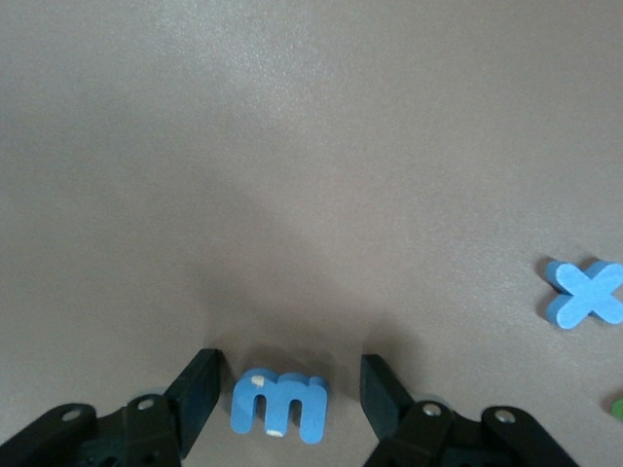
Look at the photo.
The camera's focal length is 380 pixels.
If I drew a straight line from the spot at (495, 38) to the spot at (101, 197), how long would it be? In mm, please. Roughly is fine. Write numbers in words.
one hundred sixty-two millimetres

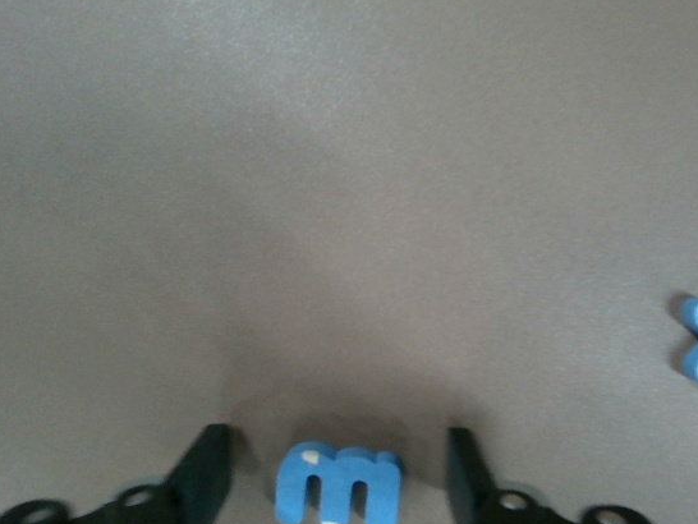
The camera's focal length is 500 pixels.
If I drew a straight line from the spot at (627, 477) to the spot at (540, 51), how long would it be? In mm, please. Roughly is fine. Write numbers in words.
one hundred twenty-eight millimetres

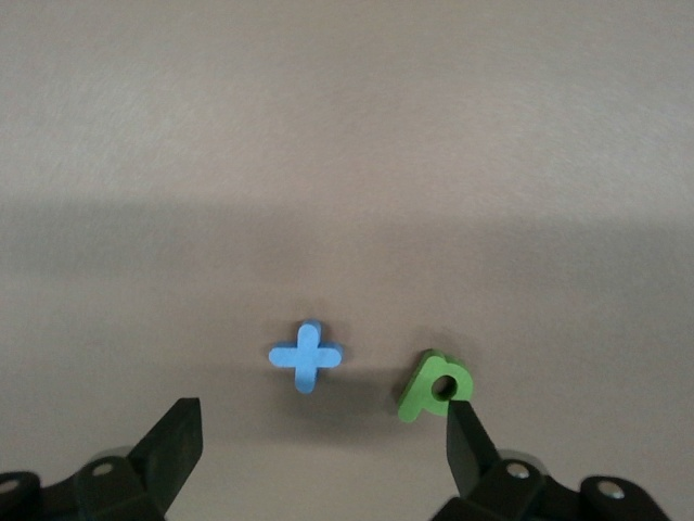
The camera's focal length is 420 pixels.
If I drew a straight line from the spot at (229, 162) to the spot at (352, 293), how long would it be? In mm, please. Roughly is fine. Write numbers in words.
seventy-three millimetres

